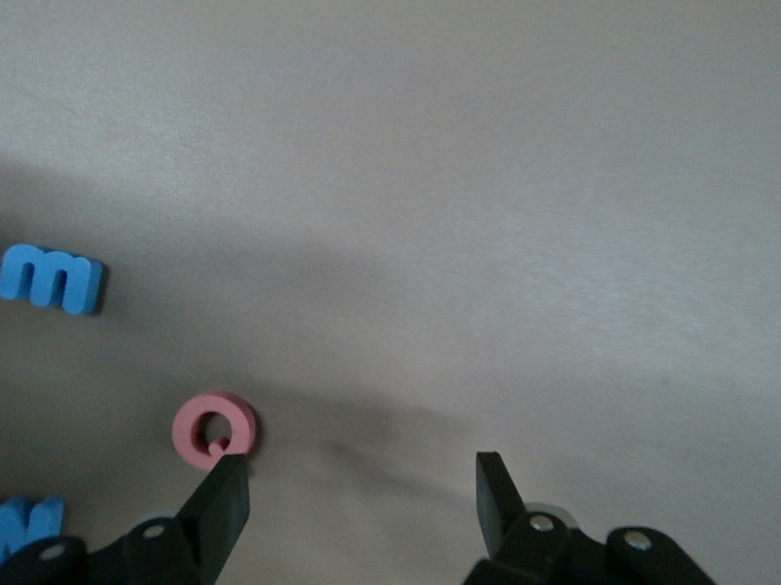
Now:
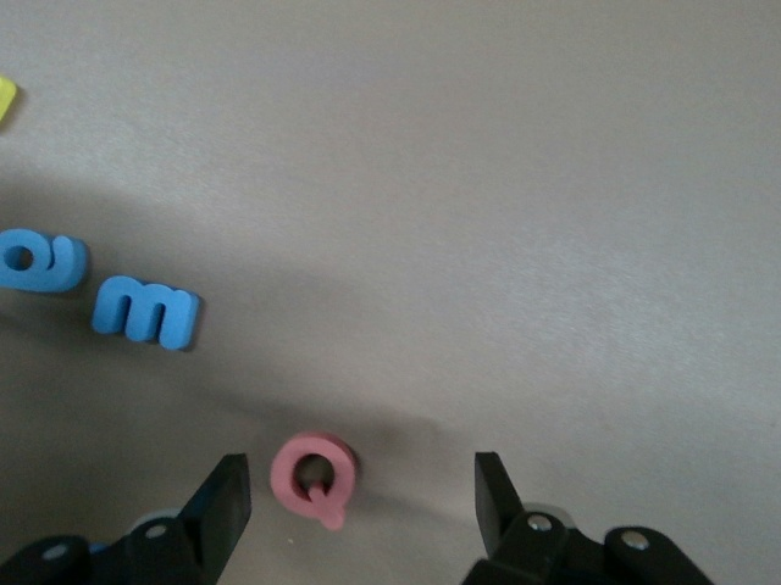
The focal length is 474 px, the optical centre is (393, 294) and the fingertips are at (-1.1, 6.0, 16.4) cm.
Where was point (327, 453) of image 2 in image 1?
[225, 411]
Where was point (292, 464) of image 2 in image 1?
[192, 421]
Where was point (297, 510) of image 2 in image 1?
[196, 463]
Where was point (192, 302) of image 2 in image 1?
[93, 270]
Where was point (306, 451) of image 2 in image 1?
[206, 409]
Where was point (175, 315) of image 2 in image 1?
[76, 281]
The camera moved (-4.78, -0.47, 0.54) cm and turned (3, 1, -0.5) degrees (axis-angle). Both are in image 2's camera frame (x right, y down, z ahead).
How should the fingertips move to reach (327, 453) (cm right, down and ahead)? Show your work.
In image 1: (225, 411)
Lens distortion: small
Without the rotation = (225, 411) rotated by (-3, -1, 0.5) degrees = (212, 437)
Disparity in x = 212 - 327 = -115 px
Pixels from centre = 212 - 393 = -181 px
Depth = (focal length × move right - pixels from centre × move ahead) / disparity = (474 × (-4.78) - (-181) × 0.54) / (-115) = (-2265.72 - (-97.74)) / (-115) = -2167.98 / (-115) = 18.9 cm
Right of the camera = (x - centre x) × depth / focal length = (327 - 393) × 18.9 / 474 = -2.6 cm
Down from the camera = (y - centre y) × depth / focal length = (453 - 294) × 18.9 / 474 = 6.3 cm
Offset = (right, down, depth) - fingertips = (-2.6, 6.3, 18.9) - (-1.1, 6.0, 16.4) = (-1.5, 0.3, 2.5) cm
Between the fingers? no
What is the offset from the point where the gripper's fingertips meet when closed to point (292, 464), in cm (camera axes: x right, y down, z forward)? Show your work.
In image 1: (192, 421)
Lens distortion: small
Without the rotation = (192, 421) rotated by (-3, -1, 0.5) degrees = (178, 447)
Disparity in x = 178 - 292 = -114 px
Pixels from centre = 178 - 393 = -215 px
Depth = (focal length × move right - pixels from centre × move ahead) / disparity = (474 × (-4.78) - (-215) × 0.54) / (-114) = (-2265.72 - (-116.1)) / (-114) = -2149.62 / (-114) = 18.9 cm
Right of the camera = (x - centre x) × depth / focal length = (292 - 393) × 18.9 / 474 = -4.0 cm
Down from the camera = (y - centre y) × depth / focal length = (464 - 294) × 18.9 / 474 = 6.8 cm
Offset = (right, down, depth) - fingertips = (-4.0, 6.8, 18.9) - (-1.1, 6.0, 16.4) = (-2.9, 0.8, 2.5) cm
Between the fingers? no
